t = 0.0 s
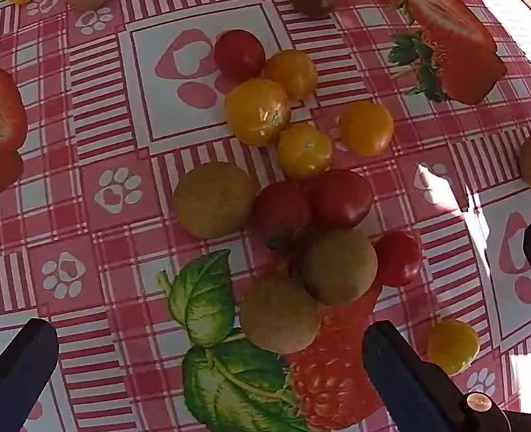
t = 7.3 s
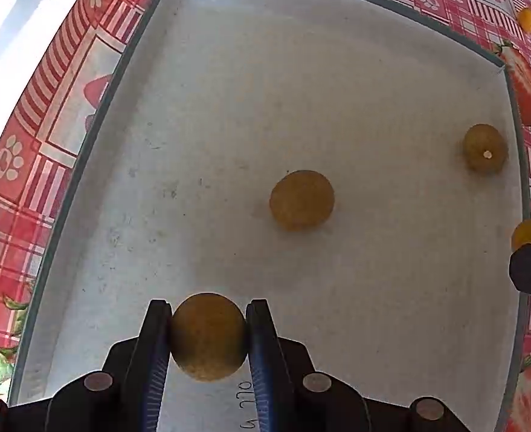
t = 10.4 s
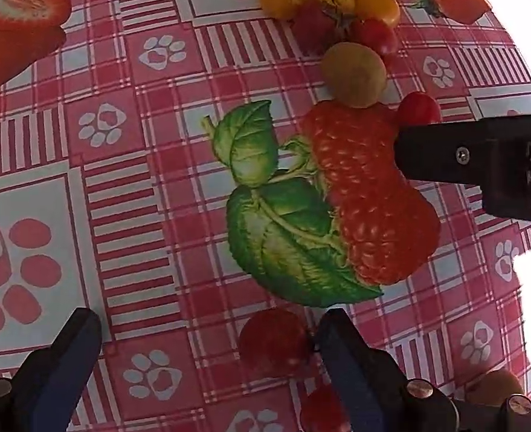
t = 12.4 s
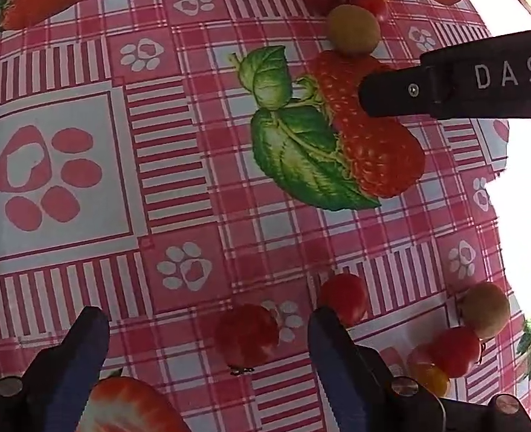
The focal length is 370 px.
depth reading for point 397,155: 162 millimeters
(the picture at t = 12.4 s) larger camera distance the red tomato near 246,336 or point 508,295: point 508,295
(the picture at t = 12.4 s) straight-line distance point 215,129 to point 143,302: 72 millimeters
